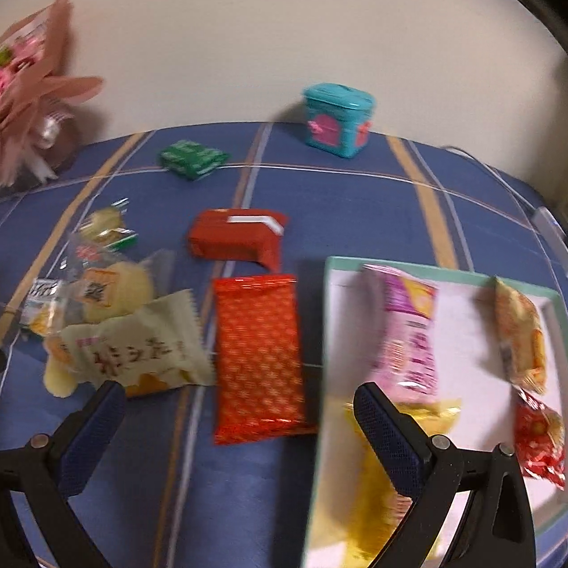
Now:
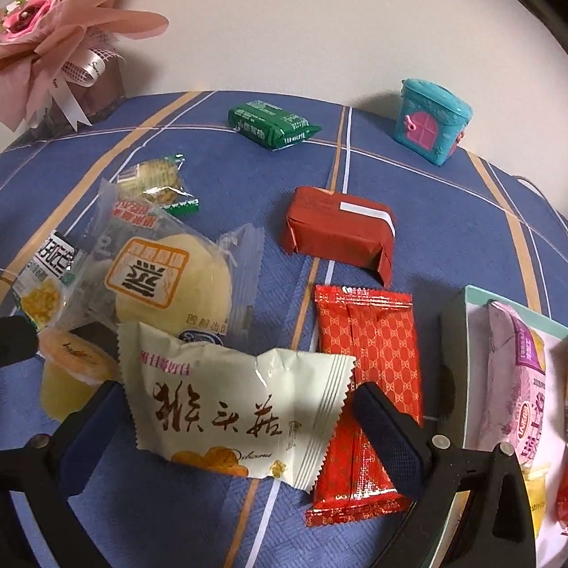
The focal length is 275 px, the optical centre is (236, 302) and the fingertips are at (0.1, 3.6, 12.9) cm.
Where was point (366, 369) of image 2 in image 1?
[249, 331]
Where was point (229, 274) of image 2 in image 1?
[148, 282]
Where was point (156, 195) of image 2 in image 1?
[106, 235]
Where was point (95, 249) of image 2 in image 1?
[69, 278]
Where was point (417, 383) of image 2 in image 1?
[295, 338]
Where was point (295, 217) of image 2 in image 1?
[194, 235]
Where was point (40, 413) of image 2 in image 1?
[46, 395]
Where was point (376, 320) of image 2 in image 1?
[259, 297]
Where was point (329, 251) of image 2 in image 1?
[225, 254]
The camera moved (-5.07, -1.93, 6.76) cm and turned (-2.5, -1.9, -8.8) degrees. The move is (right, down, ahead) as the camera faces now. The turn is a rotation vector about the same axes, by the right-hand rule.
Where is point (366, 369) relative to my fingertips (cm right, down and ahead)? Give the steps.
In image 1: (249, 331)
Lens distortion: too large to triangulate
Estimated depth ≈ 12.0 cm
Right of the camera ≈ 6.3 cm
Down from the camera ≈ 3.3 cm
Offset = (right, down, depth) - fingertips = (6.3, 3.3, 12.0) - (0.1, 3.6, 12.9) = (6.2, -0.3, -0.9) cm
Between the fingers? no
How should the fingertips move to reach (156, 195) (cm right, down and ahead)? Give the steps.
In image 1: (106, 235)
Lens distortion: too large to triangulate
Estimated depth ≈ 17.8 cm
Right of the camera ≈ -5.7 cm
Down from the camera ≈ -7.6 cm
Offset = (right, down, depth) - fingertips = (-5.7, -7.6, 17.8) - (0.1, 3.6, 12.9) = (-5.8, -11.2, 4.9) cm
Between the fingers? no
